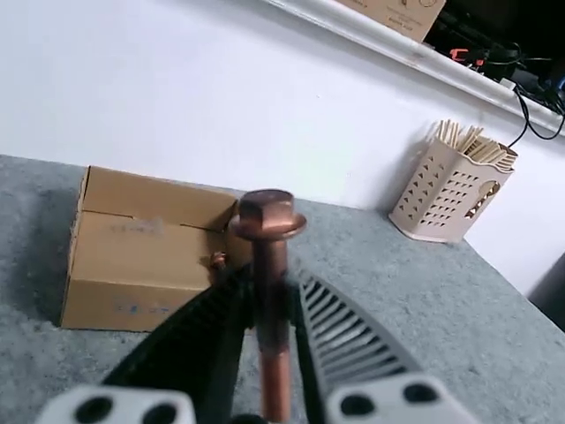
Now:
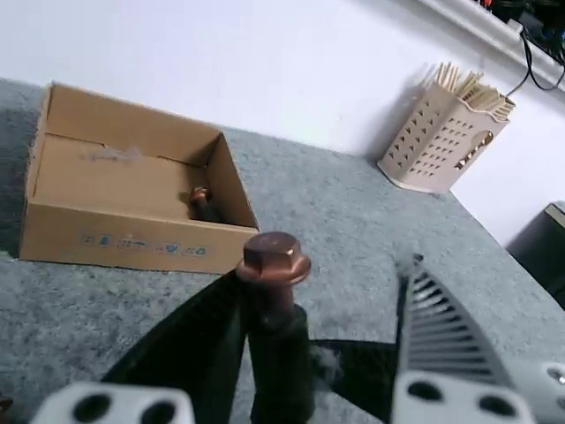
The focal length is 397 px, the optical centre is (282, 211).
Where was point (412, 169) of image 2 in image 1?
[423, 220]
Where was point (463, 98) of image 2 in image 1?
[465, 152]
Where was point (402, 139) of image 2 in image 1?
[410, 192]
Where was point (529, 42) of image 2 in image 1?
[523, 97]
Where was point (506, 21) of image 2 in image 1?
[498, 81]
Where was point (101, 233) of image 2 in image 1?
[130, 302]
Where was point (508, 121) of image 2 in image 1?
[512, 171]
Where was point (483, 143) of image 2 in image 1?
[491, 192]
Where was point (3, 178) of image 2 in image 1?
[46, 254]
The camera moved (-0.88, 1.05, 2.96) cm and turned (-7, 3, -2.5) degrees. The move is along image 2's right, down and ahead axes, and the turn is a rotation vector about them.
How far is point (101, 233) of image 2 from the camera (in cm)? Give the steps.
In image 1: (130, 302)
Lens distortion: small
Corrected for the turn = (130, 302) rotated by (7, -3, 2.5) degrees = (106, 246)
Shift in y = 246 - 233 = 13 px
Pixels from centre = 246 - 211 = 35 px
Depth = (focal length · move down - pixels from centre · move ahead) / shift = (397 · 1.05 - 35 · 2.96) / 13 = (416.85 - 103.6) / 13 = 313.25 / 13 = 24.1 cm
